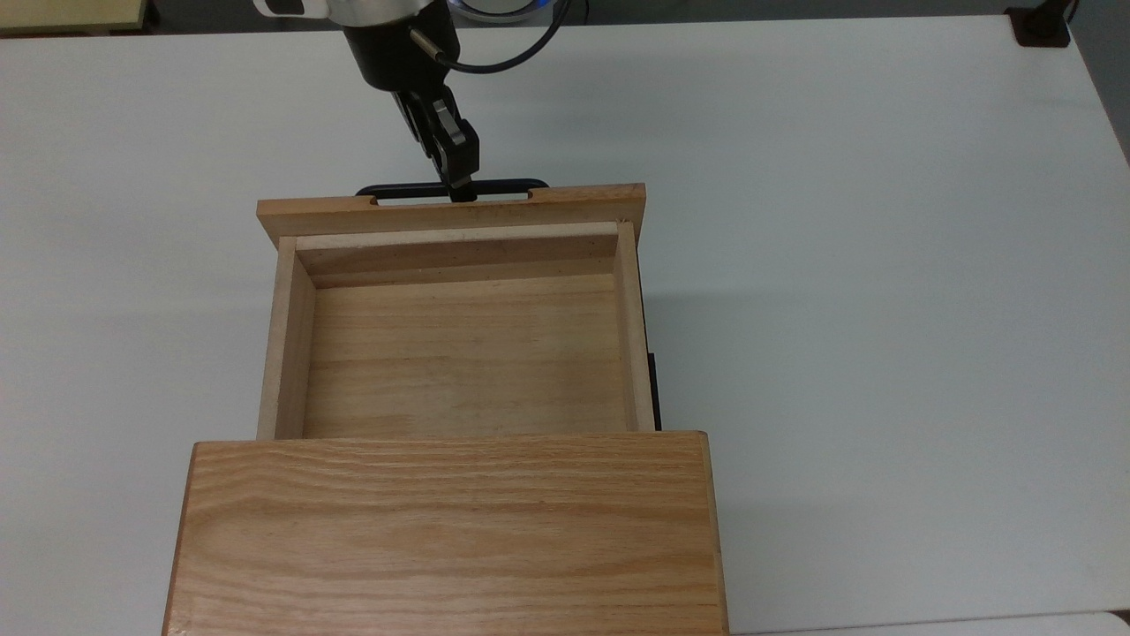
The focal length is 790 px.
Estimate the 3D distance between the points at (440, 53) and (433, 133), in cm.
6.5
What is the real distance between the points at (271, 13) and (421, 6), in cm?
11.1
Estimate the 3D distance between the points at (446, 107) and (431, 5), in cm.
6.9
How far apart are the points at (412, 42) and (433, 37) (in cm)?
1.4
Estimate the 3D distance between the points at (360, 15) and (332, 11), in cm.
2.3
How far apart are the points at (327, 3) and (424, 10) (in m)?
0.07
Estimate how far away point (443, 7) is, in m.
0.54
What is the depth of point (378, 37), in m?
0.53
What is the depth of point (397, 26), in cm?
55.4
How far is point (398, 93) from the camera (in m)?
0.56
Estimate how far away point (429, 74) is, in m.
0.55
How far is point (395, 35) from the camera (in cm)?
52.5
